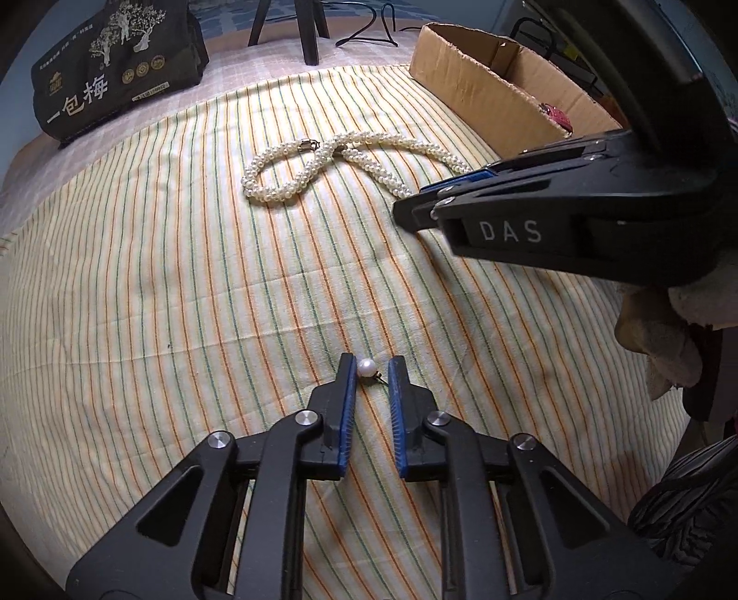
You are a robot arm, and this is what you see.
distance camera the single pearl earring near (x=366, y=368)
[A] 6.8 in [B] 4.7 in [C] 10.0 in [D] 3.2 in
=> [B] 4.7 in
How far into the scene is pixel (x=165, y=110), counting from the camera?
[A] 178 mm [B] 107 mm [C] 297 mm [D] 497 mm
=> [A] 178 mm
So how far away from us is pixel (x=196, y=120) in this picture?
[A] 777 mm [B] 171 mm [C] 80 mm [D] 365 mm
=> [B] 171 mm
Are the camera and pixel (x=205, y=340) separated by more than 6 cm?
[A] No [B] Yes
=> [B] Yes
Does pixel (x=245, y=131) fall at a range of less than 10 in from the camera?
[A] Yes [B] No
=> [A] Yes
